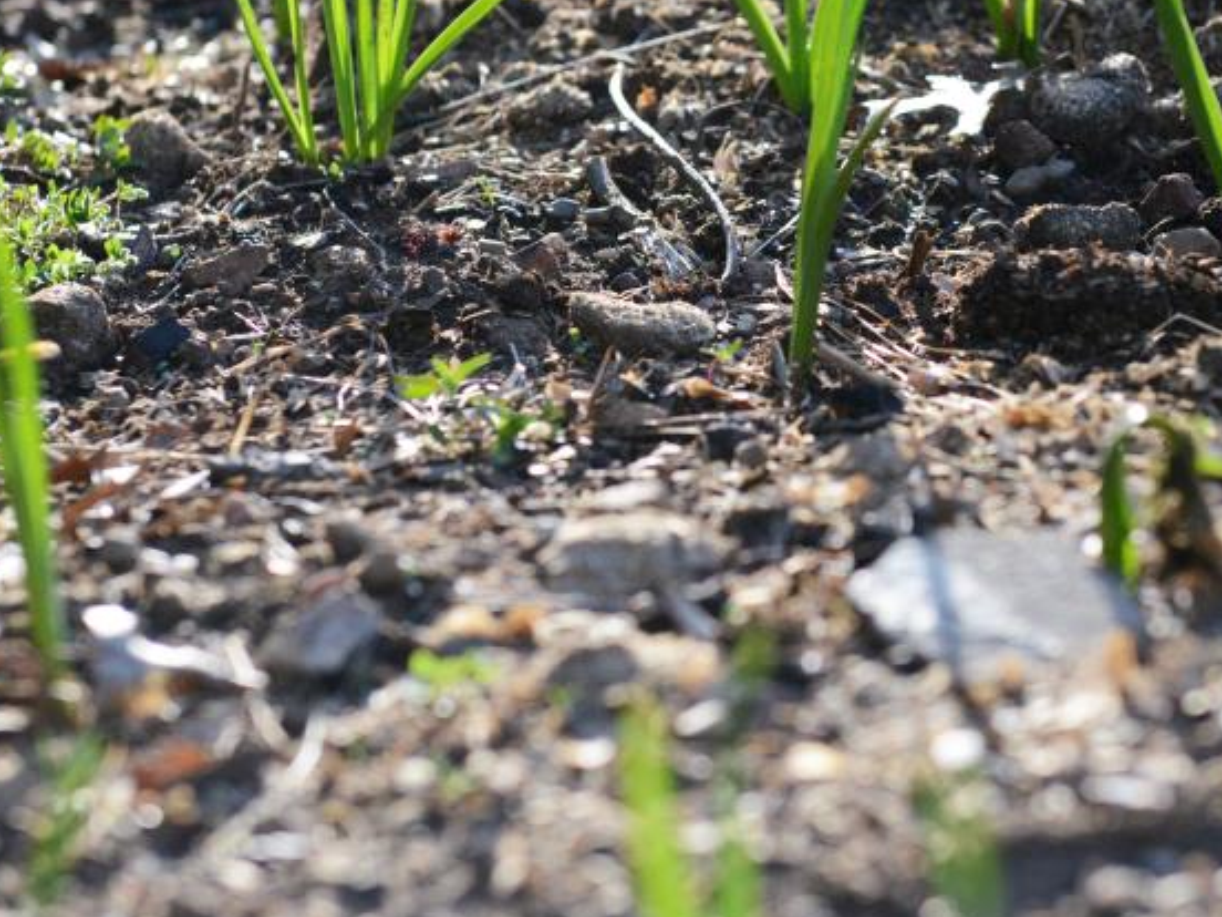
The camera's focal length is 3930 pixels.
1. Estimate how far from the lens the point at (658, 52) is.
1. 103.4 centimeters
2. 155.7 centimeters
1
2. Estimate how far from the lens the thin twig on soil at (685, 171) is.
1. 95.9 centimeters
2. 39.0 centimeters
3. 61.1 centimeters
4. 24.9 centimeters
1
3. Estimate how far from the lens the gray stone at (992, 596) is.
1. 115.1 centimeters
2. 46.8 centimeters
3. 73.4 centimeters
4. 180.7 centimeters
3
4. Estimate how far from the lens the point at (406, 311) is.
1. 264.1 centimeters
2. 88.8 centimeters
3. 153.1 centimeters
4. 51.5 centimeters
2
5. Estimate how far from the lens the point at (275, 845) is.
1. 68.7 centimeters
2. 331.6 centimeters
3. 196.2 centimeters
4. 116.1 centimeters
1
6. Estimate how far from the lens the point at (373, 798) is.
1. 69.8 centimeters
2. 32.6 centimeters
1
